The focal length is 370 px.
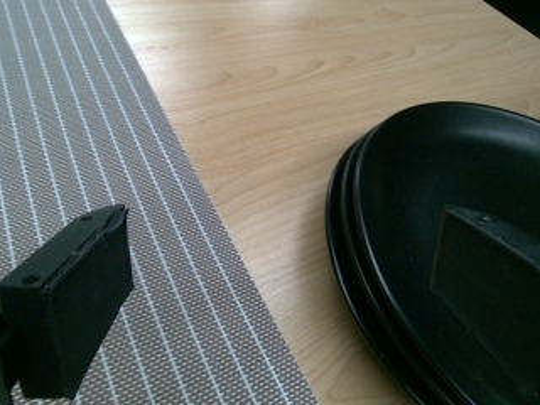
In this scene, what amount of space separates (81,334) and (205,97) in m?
0.218

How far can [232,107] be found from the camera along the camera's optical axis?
263 millimetres

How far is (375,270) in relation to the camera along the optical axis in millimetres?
152

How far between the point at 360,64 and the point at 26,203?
289 millimetres

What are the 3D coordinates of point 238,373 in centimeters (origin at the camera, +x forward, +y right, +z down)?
(16.0, -1.4, 7.5)

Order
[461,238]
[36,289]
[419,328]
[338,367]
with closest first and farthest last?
1. [36,289]
2. [461,238]
3. [419,328]
4. [338,367]

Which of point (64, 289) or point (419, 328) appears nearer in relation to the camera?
point (64, 289)

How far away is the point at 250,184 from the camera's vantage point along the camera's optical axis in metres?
0.225

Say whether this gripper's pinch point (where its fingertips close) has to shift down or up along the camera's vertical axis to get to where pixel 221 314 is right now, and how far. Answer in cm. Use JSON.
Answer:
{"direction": "down", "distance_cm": 4.6}

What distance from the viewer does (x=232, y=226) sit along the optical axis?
20.4 centimetres

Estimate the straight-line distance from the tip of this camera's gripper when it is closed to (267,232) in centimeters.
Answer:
9.4

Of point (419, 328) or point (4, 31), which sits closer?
point (419, 328)

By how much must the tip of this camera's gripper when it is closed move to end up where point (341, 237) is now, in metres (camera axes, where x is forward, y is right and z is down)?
(0.063, 0.031, 0.009)

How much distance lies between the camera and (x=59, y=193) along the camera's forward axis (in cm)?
18.9

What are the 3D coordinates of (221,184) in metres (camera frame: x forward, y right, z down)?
(0.220, -0.029, -0.011)

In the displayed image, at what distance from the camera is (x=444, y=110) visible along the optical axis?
23.8cm

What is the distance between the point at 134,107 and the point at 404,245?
187 mm

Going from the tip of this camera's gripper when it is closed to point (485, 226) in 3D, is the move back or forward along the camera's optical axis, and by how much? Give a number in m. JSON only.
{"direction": "back", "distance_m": 0.030}

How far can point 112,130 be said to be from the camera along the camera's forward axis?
223 mm

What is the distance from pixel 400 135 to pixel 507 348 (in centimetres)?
15.9

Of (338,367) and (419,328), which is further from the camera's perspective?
(338,367)

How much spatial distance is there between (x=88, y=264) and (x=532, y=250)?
88 millimetres

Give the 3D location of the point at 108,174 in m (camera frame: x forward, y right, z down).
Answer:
(0.204, -0.092, -0.016)

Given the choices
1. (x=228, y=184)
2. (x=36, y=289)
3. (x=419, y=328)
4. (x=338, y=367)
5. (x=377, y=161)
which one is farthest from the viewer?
(x=228, y=184)

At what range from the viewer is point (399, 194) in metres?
0.202

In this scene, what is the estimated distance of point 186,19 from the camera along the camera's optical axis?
317 mm

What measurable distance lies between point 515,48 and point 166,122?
42.6 centimetres
